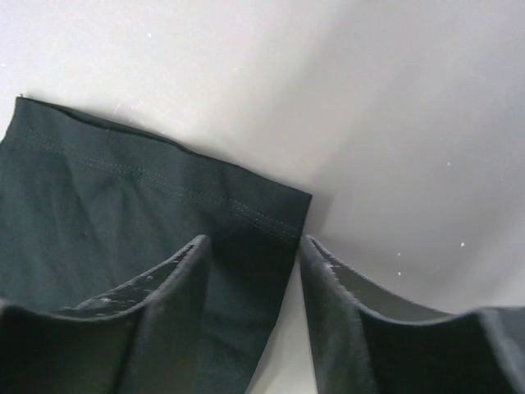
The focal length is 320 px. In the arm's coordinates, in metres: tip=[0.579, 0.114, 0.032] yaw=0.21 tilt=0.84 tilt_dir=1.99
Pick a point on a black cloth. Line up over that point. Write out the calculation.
Black cloth: pixel (102, 197)
Where the gripper would land: (256, 241)
Gap right in the picture ~ -0.085 m
Gap up in the picture ~ 0.020 m
Picture right, in the arm's axes = (cos(yaw), sin(yaw)) = (cos(0.21), sin(0.21)) = (0.978, 0.208)
Picture up, in the arm's axes = (-sin(yaw), cos(yaw)) = (-0.208, 0.978)
Move = gap right * picture right + gap up * picture up = -0.085 * (0.978, 0.208) + 0.020 * (-0.208, 0.978) = (-0.087, 0.002) m
Target = tip + move = (0.579, 0.114) + (-0.087, 0.002) = (0.492, 0.116) m
Distance to move = sqrt((-0.087)**2 + 0.002**2) = 0.087 m
Lined up already (within 0.02 m)? 0.087 >= 0.02, so no
